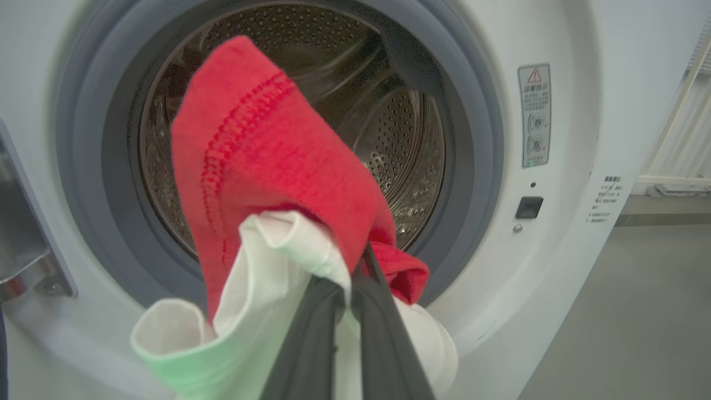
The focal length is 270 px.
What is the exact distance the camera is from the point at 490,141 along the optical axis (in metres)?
0.202

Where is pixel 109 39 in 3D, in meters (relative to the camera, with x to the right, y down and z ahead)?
(-0.145, -0.103, 0.151)

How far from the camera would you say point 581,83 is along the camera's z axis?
0.183m

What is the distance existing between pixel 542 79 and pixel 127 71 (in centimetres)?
27.5

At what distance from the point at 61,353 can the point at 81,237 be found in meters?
0.106

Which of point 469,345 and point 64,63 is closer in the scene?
point 64,63

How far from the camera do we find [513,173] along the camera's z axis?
219mm

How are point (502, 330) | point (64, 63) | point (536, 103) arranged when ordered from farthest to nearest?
point (502, 330)
point (536, 103)
point (64, 63)

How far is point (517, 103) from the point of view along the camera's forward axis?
0.193m

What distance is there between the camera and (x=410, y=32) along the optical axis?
0.171 m

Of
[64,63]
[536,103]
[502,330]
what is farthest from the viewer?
[502,330]

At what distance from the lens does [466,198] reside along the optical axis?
231mm

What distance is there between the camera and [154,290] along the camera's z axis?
0.221 meters

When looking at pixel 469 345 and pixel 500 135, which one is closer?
pixel 500 135

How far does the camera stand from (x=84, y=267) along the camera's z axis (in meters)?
0.195

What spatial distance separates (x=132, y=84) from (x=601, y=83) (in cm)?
31.7

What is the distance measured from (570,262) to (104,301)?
406 millimetres

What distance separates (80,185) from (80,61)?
0.077 meters

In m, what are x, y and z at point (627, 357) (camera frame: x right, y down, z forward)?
(0.727, 0.385, 0.685)

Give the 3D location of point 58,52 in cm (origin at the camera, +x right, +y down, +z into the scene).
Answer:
(-16.4, -9.0, 13.9)

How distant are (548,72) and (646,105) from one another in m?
0.078

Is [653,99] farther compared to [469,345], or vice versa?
[469,345]

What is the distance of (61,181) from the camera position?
0.163m
